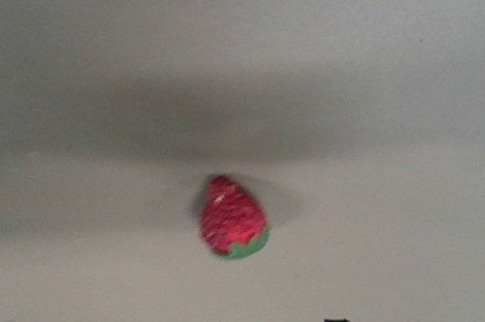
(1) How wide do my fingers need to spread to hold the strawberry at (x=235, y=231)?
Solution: 33mm
